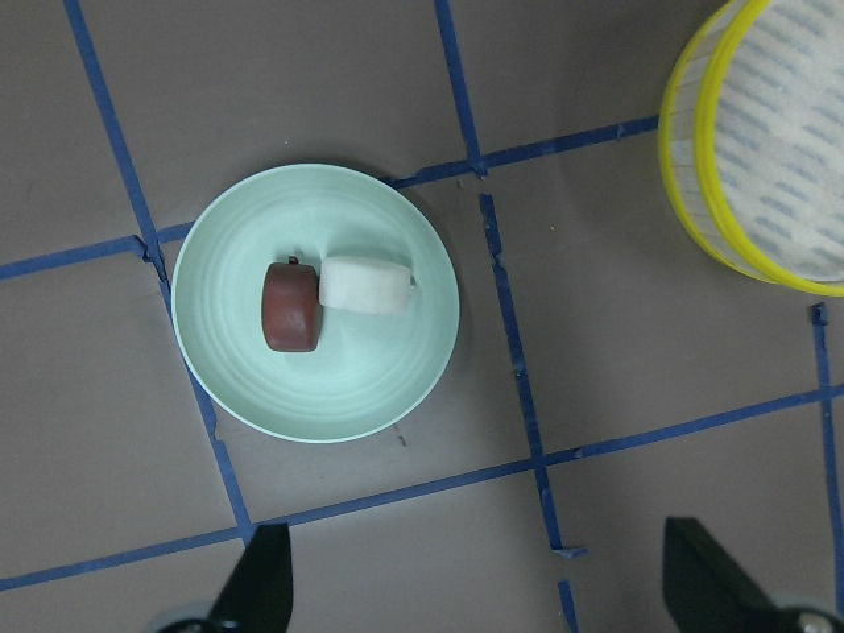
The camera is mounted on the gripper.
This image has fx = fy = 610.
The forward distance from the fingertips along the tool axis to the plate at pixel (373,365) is 11.9 inches.
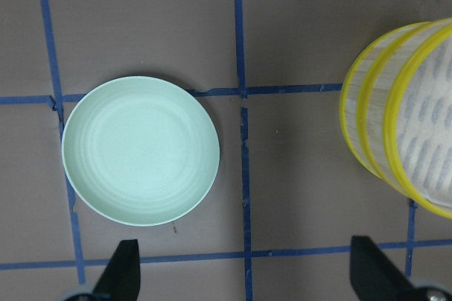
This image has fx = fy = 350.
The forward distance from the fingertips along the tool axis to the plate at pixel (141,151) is 12.0 inches.
